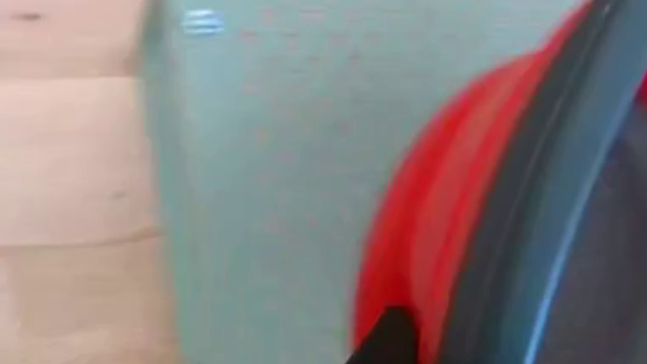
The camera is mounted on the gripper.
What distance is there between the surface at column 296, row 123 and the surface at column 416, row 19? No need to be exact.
approximately 6 cm

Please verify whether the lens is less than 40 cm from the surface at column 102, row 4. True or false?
true

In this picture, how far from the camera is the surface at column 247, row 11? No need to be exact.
approximately 20 cm

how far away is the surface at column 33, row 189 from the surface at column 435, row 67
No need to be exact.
approximately 23 cm

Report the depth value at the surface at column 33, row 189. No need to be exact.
approximately 31 cm

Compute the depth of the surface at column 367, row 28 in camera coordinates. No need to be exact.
approximately 21 cm

